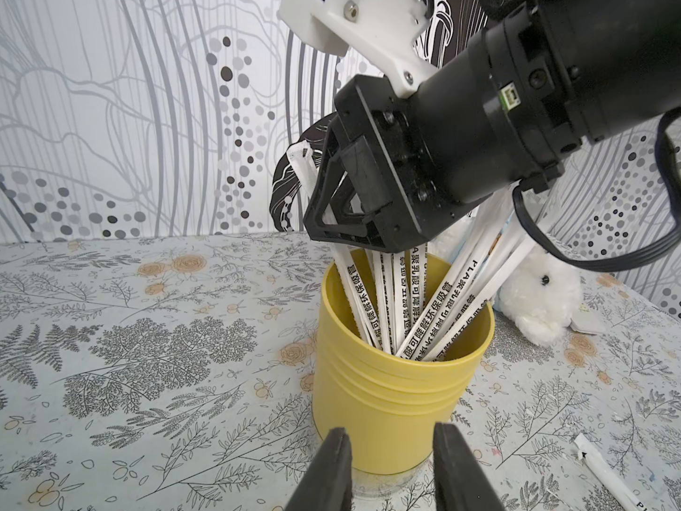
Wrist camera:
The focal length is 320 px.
**Depth ordering question: point (154, 38) in front of point (407, 185) relative to the camera?**
Nope.

**Between point (659, 380) and point (378, 336), which is further from where the shot was taken?**
Point (659, 380).

**Quick one: depth of point (116, 326)? A rough figure will do.**
0.37 meters.

**Depth reading at point (532, 387)? A rough figure will do.**
0.35 meters.

**What's the camera's distance to point (646, 497)? A rough figure will do.**
0.26 meters.

